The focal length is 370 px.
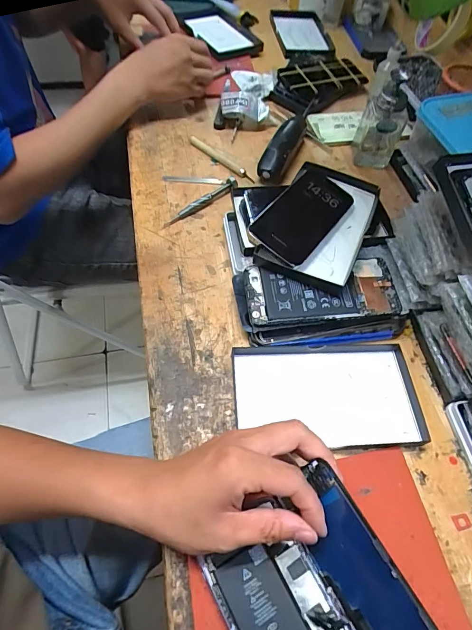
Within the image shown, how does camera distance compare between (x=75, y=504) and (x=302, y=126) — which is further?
(x=302, y=126)

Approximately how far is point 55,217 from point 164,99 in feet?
0.875

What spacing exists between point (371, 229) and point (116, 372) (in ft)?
2.841

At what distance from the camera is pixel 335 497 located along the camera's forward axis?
26.5 centimetres

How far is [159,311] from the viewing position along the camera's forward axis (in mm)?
405

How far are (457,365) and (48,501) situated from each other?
0.377 m

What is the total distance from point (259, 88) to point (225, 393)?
492mm

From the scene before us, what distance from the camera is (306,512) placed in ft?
0.849

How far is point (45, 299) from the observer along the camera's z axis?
2.380 feet

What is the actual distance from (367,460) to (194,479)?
169 mm

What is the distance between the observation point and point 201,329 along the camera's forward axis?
1.310ft

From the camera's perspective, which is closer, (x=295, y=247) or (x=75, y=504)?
(x=75, y=504)

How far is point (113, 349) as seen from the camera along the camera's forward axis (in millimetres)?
1122

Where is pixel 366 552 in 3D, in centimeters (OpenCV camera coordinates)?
(11.1, 20.1, 31.7)

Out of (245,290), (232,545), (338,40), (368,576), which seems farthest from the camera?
(338,40)

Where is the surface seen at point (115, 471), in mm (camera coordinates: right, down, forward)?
(-92, 119, 286)

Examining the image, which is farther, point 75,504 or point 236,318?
point 236,318

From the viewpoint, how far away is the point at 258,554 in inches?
11.37

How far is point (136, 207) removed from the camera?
18.76 inches

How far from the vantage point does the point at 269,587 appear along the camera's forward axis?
279 mm

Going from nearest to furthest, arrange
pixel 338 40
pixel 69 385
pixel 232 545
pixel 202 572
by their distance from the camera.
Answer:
pixel 232 545, pixel 202 572, pixel 338 40, pixel 69 385

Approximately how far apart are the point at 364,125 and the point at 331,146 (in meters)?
0.053

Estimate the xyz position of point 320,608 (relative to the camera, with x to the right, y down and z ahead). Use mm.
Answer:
(62, 216, 275)
